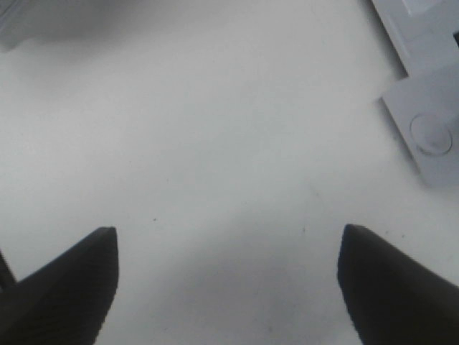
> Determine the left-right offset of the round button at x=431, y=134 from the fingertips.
right: 0.15 m
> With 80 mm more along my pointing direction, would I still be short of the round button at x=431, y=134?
yep
